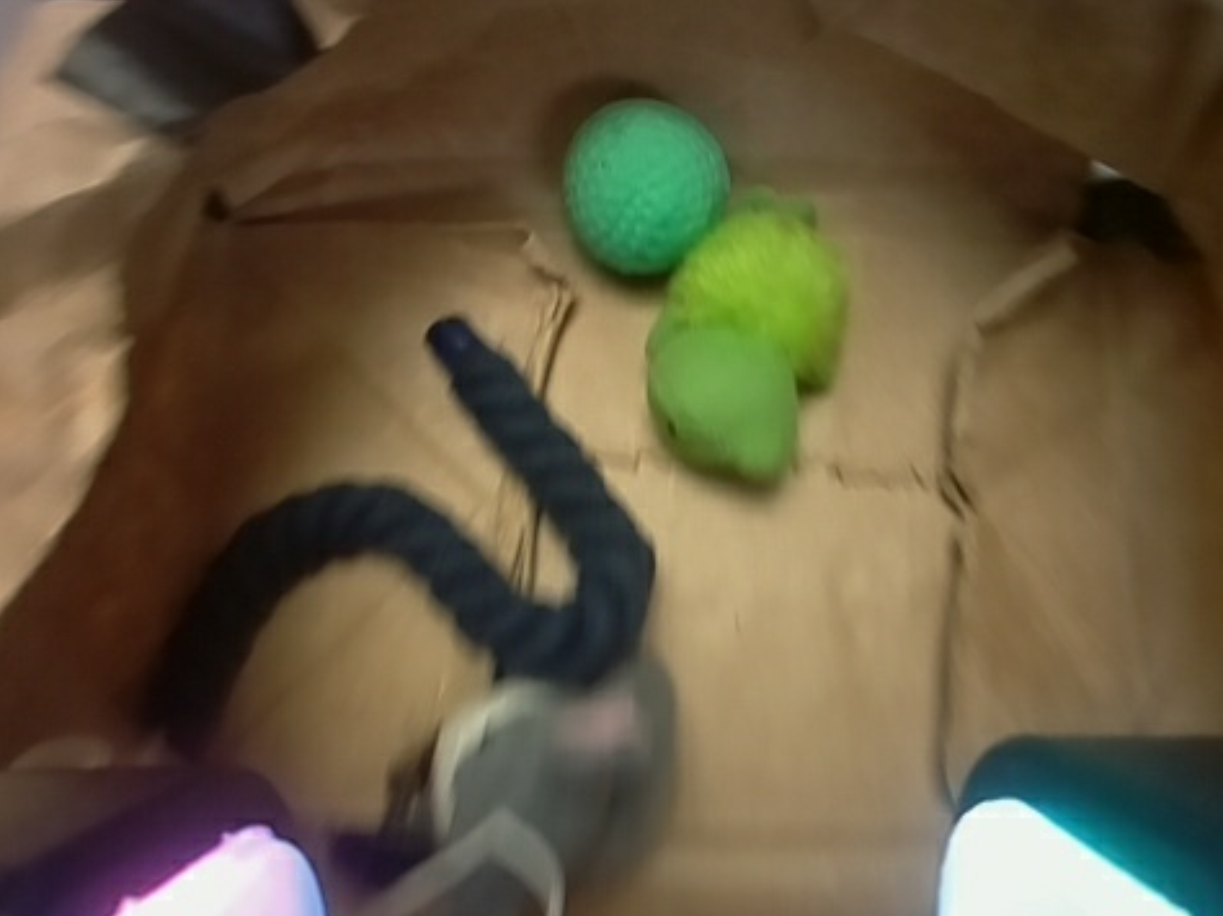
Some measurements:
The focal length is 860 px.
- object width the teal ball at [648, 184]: 1.6 inches.
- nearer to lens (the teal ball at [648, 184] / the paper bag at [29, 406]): The paper bag.
